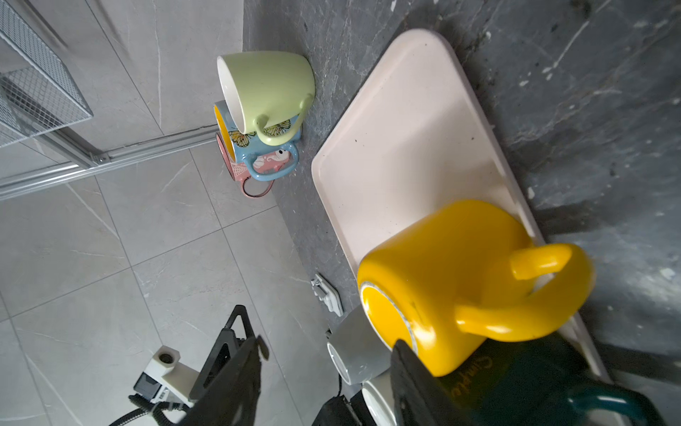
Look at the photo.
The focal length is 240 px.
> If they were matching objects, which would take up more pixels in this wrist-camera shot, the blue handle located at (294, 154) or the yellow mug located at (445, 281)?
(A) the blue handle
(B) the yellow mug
(B) the yellow mug
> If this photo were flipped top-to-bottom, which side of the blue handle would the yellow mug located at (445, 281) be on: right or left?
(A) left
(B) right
(B) right
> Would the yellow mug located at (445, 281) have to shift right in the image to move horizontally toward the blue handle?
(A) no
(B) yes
(A) no
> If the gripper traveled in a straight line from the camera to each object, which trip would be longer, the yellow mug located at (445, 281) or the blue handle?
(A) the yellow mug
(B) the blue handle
(B) the blue handle
